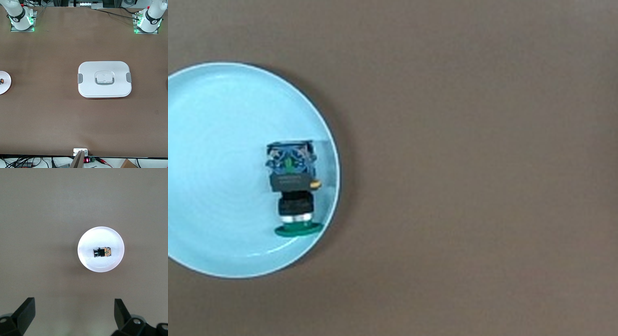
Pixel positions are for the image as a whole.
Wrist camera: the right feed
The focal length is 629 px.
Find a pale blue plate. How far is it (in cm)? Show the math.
Pixel: (180, 186)
Edges: (229, 63), (229, 277)
Span in the image = 277 - 63 = 214 px
Physical span: about 18.3 cm
Depth = focal length * physical span / span in the image = 629 * 18.3 / 214 = 53.8 cm
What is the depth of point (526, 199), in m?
0.54
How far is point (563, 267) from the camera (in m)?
0.55
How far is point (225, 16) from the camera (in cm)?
51.6
